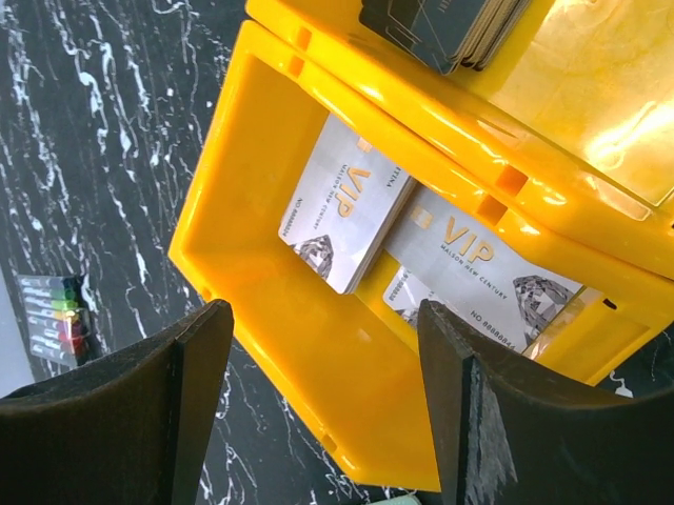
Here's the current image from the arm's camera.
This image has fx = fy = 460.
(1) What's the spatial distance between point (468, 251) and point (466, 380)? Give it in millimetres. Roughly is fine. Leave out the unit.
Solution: 126
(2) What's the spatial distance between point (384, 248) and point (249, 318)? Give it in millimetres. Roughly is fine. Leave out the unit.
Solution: 78
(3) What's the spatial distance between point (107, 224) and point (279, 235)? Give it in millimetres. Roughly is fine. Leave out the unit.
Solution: 262
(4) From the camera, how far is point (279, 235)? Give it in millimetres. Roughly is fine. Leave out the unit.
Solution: 255
